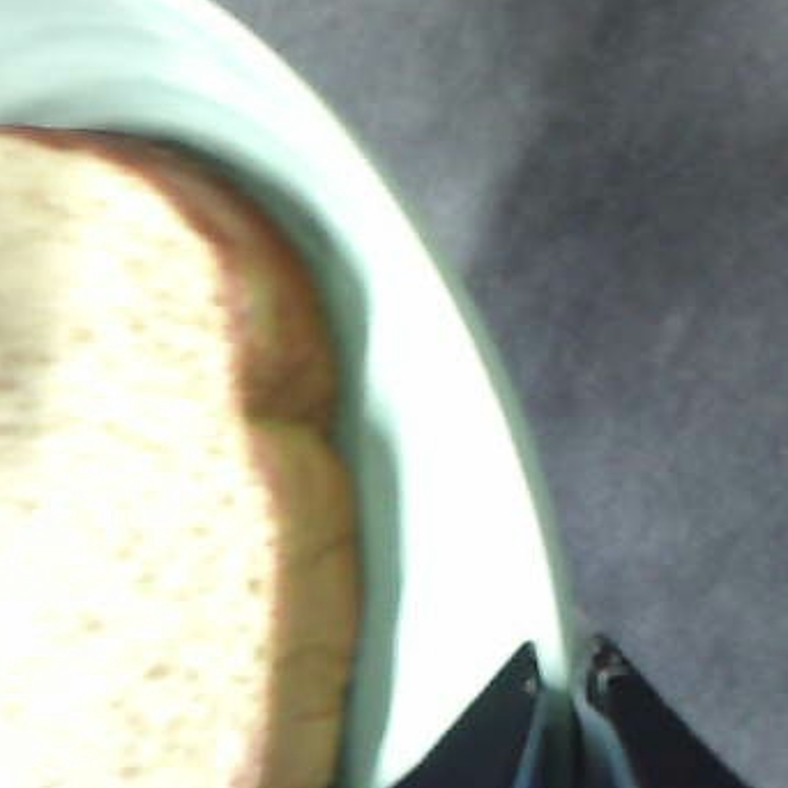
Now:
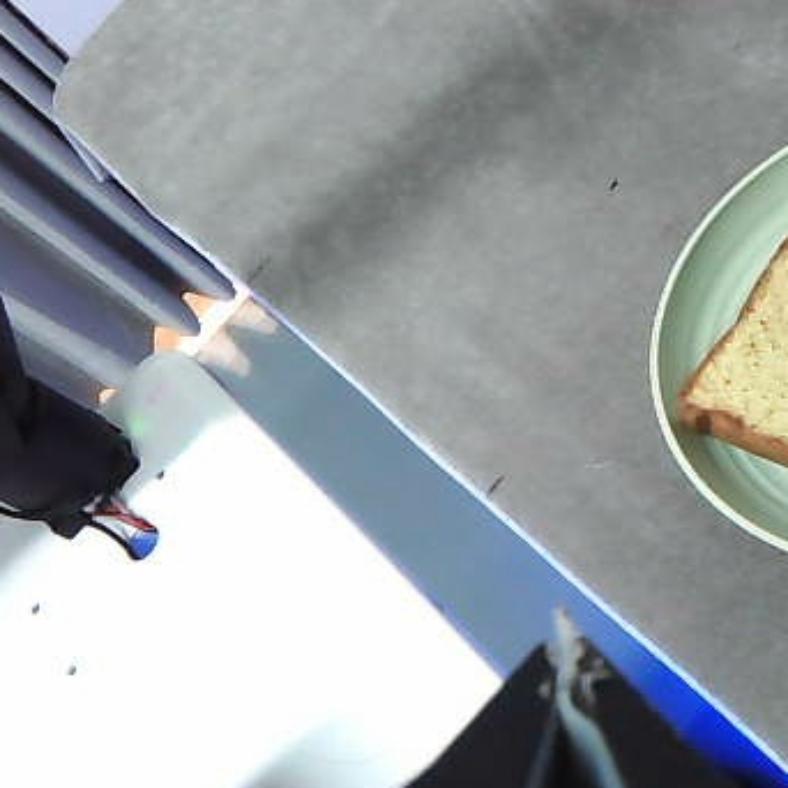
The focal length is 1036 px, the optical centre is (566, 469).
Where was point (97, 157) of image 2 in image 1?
out of view
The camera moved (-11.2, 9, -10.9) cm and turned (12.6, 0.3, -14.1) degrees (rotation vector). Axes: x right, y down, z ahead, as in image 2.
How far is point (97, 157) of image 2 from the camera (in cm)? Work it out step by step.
Same point in image 1: out of view, so can't triangulate
Depth ≈ 67.2 cm
